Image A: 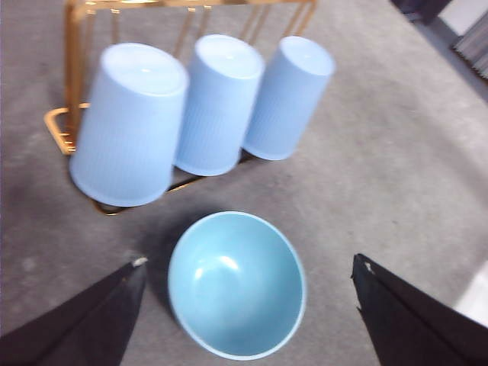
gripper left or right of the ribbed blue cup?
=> Right
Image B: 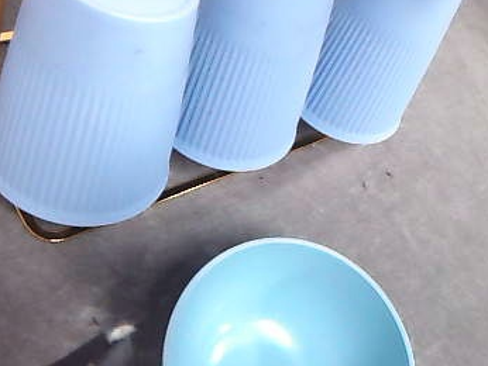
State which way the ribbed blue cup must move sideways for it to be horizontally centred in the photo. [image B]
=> Right
